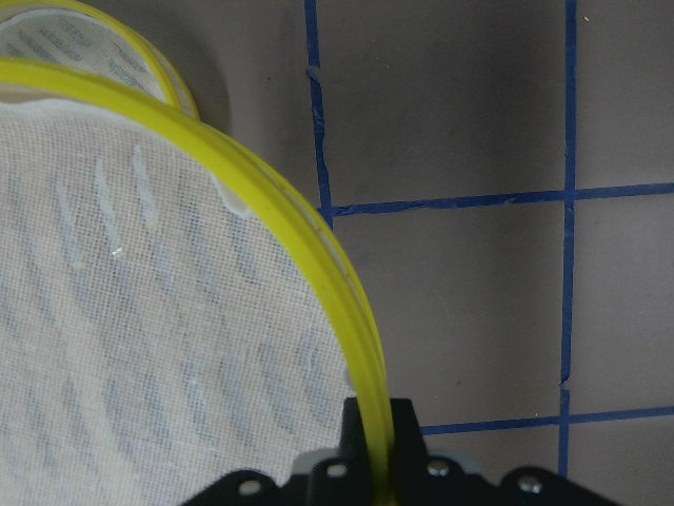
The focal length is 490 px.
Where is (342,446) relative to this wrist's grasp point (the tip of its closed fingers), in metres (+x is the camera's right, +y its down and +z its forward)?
(-0.011, -0.007, -0.032)

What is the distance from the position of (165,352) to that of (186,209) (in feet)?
0.24

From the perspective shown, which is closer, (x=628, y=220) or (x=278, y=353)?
(x=278, y=353)

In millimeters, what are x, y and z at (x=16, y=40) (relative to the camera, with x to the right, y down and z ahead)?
(-259, -170, 389)

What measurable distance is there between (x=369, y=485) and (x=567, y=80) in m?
0.45

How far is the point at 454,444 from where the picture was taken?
518 millimetres

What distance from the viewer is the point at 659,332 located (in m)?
0.50

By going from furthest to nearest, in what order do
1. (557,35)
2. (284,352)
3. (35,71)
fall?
(557,35)
(284,352)
(35,71)

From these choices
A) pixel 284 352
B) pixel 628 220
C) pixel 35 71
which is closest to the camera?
pixel 35 71

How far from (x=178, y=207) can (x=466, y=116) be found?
310 millimetres

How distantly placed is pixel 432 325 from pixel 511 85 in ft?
0.79

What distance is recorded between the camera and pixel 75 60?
1.333ft

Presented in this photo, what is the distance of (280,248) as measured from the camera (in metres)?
0.22

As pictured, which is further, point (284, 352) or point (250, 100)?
point (250, 100)

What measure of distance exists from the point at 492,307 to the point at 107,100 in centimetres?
42.6

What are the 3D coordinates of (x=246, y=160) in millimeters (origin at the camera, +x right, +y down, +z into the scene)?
(-25, -25, 135)

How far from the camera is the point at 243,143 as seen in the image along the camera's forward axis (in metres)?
0.46

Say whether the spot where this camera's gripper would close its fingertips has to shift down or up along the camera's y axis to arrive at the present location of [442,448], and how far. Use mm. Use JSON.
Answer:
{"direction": "down", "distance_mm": 149}

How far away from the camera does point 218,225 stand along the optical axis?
235 mm

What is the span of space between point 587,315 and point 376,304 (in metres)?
0.21

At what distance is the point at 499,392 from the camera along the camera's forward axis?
1.667 ft

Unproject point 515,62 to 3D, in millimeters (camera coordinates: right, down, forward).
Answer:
(161, -174, 447)

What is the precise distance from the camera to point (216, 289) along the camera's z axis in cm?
24.5

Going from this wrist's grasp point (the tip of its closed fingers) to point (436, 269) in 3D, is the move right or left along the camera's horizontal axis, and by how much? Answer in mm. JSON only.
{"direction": "right", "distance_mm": 84}

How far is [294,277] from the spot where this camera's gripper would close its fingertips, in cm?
8.0

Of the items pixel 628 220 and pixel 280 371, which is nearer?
pixel 280 371

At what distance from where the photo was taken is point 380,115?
1.488 feet
